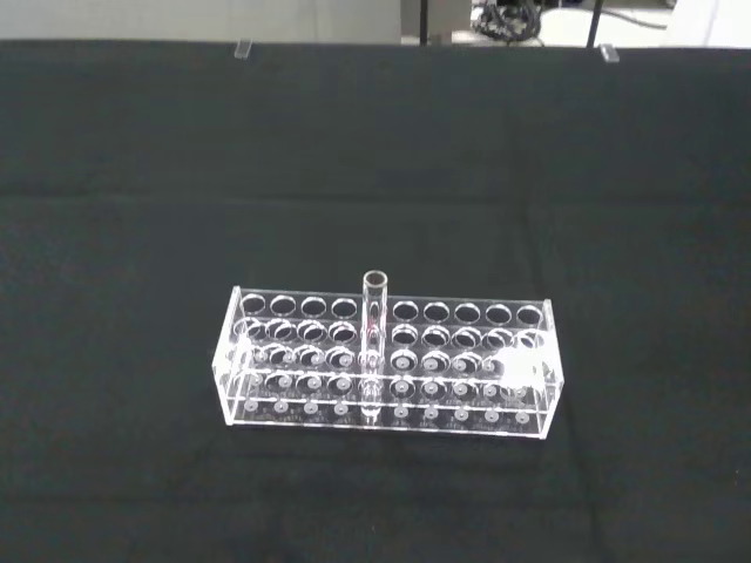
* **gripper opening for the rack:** 0.106 m
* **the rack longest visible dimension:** 0.250 m
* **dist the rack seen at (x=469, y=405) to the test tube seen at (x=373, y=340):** 0.095 m
